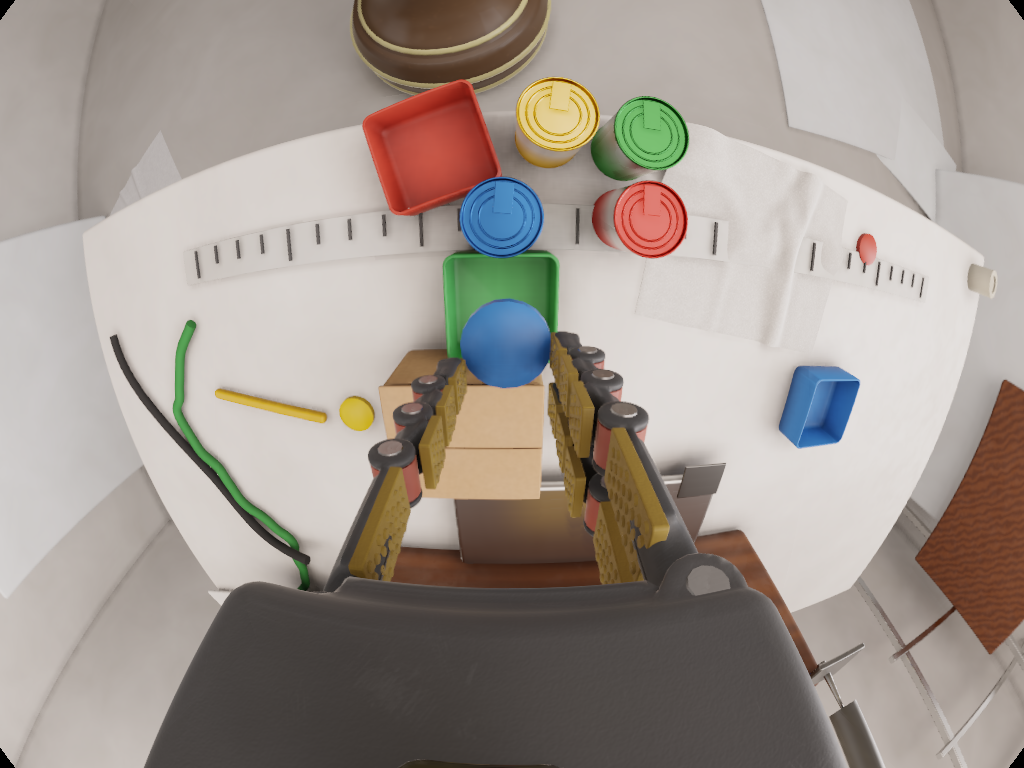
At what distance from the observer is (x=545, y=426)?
429 millimetres

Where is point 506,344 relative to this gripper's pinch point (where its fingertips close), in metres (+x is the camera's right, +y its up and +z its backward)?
(0.000, 0.022, -0.005)

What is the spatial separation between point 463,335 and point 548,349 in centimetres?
4.1

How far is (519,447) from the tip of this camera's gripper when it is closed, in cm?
16.5

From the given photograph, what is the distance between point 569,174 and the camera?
320mm

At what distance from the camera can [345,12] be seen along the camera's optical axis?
26.88 inches

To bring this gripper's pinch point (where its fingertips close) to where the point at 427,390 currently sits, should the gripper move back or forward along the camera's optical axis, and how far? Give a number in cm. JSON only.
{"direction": "back", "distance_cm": 1.9}

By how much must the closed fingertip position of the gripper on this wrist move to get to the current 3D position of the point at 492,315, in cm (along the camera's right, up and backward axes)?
(-0.7, 3.5, -0.1)

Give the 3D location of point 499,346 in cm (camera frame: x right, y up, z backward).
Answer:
(-0.6, 1.7, -17.5)

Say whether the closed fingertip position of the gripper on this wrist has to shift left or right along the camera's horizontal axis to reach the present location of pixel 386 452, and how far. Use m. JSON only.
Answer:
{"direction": "left", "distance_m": 0.035}

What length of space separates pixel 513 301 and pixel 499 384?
4.1 cm

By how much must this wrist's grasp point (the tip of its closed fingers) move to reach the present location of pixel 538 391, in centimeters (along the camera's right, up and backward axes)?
(2.3, -0.2, -13.5)

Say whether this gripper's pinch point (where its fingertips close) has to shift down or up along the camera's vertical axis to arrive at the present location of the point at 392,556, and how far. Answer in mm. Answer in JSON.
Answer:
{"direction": "down", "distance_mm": 41}

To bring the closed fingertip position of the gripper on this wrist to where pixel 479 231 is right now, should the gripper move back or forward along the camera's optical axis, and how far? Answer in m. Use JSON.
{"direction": "forward", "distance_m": 0.095}

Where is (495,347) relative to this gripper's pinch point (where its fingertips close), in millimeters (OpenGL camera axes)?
(-5, 21, -6)

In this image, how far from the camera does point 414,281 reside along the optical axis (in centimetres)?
36.2

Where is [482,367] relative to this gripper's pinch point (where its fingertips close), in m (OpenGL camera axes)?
(-0.012, 0.012, -0.010)

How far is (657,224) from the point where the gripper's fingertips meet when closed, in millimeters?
193

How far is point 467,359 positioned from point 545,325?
0.133 ft

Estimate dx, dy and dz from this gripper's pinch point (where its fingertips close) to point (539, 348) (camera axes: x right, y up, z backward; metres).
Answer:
(0.015, 0.020, -0.006)
